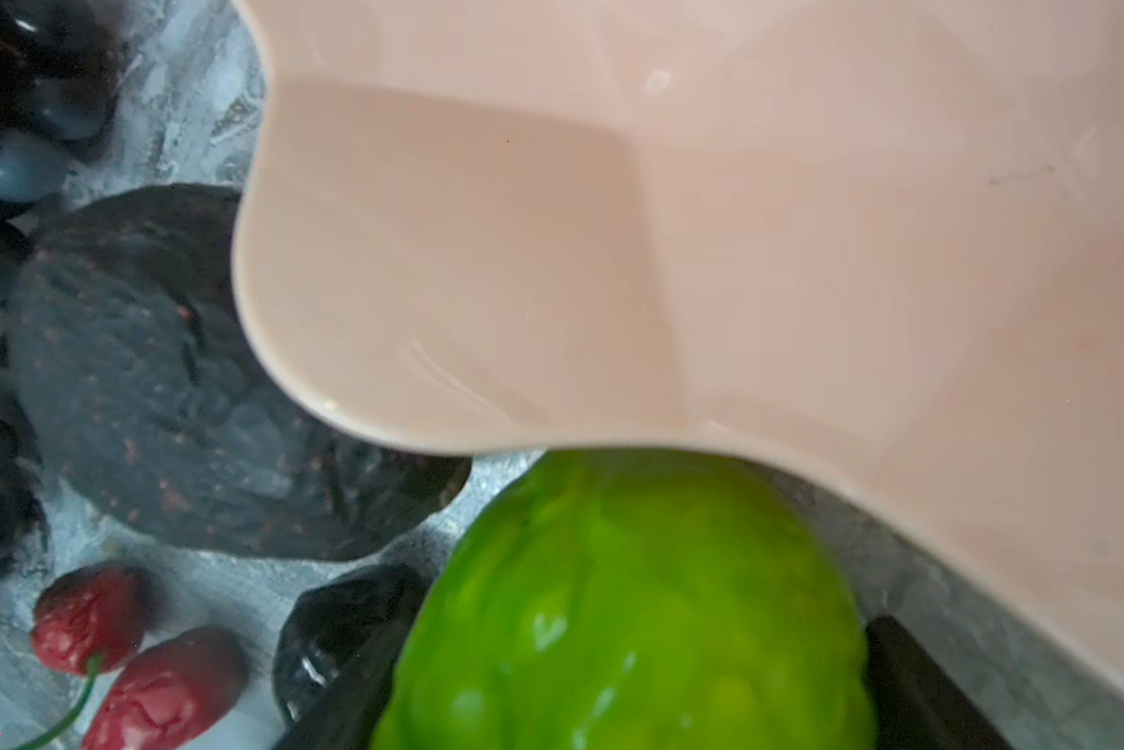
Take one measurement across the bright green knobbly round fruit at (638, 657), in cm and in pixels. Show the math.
True size ≈ 5.7 cm
Edge pixels: (401, 657), (866, 657)
Size in the image = 866 - 401 = 465 px
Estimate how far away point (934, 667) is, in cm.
8.1
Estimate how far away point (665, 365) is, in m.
0.07
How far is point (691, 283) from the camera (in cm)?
7.6
